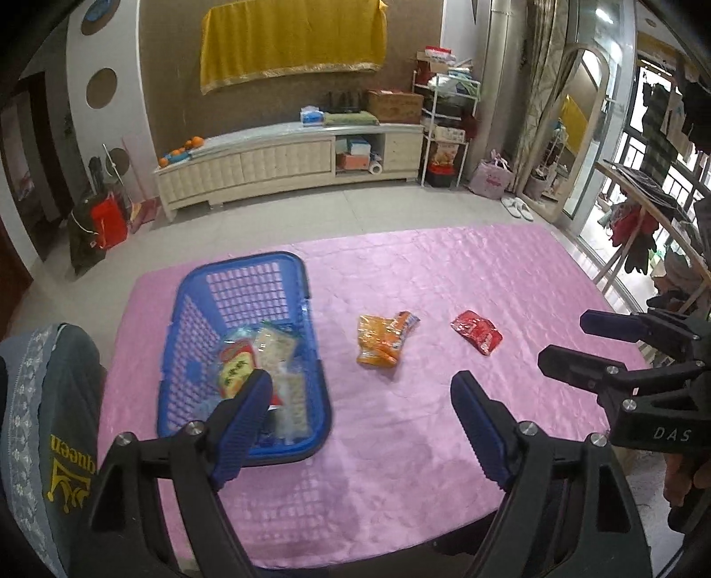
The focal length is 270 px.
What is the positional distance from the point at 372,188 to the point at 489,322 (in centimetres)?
148.2

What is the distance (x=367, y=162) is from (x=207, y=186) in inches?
40.26

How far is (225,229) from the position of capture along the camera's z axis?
1.370 m

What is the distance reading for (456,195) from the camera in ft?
5.649

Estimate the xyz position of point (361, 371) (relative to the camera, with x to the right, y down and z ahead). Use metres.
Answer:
(0.002, 0.107, 0.387)

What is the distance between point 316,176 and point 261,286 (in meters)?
1.400

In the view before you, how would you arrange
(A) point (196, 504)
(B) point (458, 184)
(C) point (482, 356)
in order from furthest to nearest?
(B) point (458, 184) > (C) point (482, 356) > (A) point (196, 504)

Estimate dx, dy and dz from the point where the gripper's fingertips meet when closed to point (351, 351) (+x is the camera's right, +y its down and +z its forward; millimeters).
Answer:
(-13, 46, 279)

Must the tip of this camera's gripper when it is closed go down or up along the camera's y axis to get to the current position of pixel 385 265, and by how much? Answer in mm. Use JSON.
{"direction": "up", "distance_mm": 101}

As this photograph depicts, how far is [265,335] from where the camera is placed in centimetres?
36.2

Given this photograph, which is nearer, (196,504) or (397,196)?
(196,504)

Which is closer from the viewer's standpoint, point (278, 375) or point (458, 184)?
point (278, 375)

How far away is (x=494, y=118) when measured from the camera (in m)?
1.415

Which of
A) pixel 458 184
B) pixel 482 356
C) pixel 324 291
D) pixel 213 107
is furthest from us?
pixel 458 184

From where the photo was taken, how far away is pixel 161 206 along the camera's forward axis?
5.090 feet

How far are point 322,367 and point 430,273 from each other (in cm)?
34.8

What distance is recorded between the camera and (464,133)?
147.0cm

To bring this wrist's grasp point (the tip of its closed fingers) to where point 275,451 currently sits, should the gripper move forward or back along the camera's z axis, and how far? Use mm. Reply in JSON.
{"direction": "forward", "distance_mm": 65}

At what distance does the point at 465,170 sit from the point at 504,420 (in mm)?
2066

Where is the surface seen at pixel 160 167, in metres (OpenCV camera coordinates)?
(-1.216, -0.798, 1.189)

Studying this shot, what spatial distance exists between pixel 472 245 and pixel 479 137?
58.14 inches

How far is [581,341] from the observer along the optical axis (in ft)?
1.384

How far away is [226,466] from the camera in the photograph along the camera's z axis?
64mm

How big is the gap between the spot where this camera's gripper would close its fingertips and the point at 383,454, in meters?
0.242

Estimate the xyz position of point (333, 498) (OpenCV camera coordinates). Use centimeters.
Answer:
(-3.1, 24.2, 26.4)

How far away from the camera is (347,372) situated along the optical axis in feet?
1.266

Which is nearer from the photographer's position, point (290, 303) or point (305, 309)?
point (305, 309)
